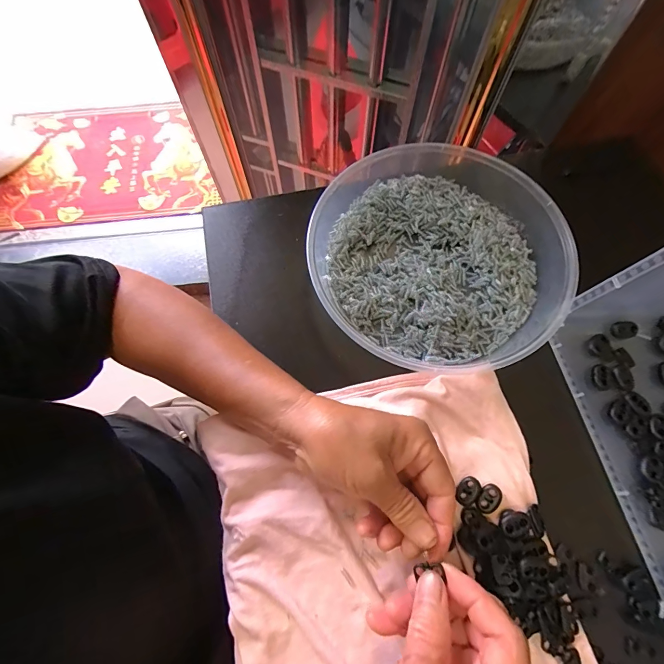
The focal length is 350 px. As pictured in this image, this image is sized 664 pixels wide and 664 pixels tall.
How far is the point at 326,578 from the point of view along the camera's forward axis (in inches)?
9.88

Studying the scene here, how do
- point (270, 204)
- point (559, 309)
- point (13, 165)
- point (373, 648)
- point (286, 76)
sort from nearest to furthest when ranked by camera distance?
point (373, 648) < point (559, 309) < point (270, 204) < point (286, 76) < point (13, 165)

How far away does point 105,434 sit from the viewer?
0.27 metres

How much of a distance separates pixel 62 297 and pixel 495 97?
452mm

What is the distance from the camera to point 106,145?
152.4 cm

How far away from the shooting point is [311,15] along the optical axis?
428 mm

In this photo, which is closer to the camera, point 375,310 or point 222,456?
point 222,456

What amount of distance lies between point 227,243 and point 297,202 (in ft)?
0.28

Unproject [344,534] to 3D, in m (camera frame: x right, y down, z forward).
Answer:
(0.009, 0.148, 0.256)

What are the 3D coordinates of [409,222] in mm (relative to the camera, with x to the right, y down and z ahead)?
(77, -109, 348)

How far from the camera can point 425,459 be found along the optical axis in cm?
21.9

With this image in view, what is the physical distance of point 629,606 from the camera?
244mm

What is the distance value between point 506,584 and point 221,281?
0.33 metres

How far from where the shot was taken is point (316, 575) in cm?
25.2

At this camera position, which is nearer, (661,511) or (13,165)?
(661,511)

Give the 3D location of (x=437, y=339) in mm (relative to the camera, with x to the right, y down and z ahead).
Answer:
(92, 7, 306)

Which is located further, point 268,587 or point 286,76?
point 286,76

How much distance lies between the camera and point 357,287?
32.1cm

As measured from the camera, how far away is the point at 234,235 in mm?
355

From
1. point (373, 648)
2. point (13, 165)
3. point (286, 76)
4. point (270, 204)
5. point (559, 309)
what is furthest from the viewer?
point (13, 165)

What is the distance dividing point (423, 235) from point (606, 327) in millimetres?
181

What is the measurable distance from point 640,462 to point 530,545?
0.366 ft

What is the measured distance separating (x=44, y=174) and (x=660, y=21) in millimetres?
1939
